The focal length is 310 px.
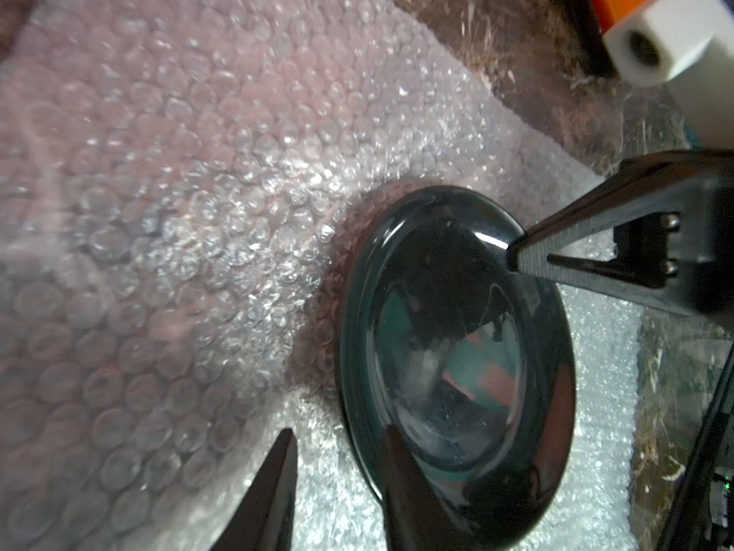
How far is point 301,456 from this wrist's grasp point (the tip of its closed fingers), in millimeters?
37

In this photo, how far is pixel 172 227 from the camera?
10.1cm

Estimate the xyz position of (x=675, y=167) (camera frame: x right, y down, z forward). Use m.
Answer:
(0.126, -0.042, 0.140)

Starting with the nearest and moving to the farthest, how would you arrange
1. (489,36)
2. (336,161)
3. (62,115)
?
1. (62,115)
2. (336,161)
3. (489,36)

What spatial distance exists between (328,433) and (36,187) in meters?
0.128

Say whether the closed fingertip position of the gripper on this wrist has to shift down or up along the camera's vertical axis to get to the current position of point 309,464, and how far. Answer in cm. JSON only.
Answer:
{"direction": "down", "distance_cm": 2.3}

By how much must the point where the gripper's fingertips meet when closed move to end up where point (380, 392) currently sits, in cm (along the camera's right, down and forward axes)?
(1.4, -0.1, 3.8)

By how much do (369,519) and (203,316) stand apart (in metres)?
0.109

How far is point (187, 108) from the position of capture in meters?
0.106

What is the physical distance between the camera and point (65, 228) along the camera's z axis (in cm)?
8.5

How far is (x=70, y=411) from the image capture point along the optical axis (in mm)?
84

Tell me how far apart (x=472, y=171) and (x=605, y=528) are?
0.263 meters

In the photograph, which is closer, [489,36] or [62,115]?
[62,115]

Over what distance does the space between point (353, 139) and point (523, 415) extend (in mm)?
166

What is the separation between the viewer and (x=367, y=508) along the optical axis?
13.8 centimetres

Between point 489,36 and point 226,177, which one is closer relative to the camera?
point 226,177

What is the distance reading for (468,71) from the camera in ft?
0.653

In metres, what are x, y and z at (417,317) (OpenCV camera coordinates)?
(0.023, 0.018, 0.152)

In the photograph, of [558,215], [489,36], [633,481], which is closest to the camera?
[558,215]

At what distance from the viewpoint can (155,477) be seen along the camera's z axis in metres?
0.095

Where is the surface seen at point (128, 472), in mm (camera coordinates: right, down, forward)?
(-74, 58, 91)

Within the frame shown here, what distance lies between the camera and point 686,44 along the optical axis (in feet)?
0.437

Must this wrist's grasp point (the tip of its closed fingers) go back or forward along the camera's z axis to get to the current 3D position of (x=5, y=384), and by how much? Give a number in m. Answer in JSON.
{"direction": "back", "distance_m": 0.020}

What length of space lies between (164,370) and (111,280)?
0.105 ft

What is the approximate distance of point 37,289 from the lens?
0.081 metres

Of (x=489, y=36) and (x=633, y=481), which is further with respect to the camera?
(x=633, y=481)

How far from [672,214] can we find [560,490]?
174 millimetres
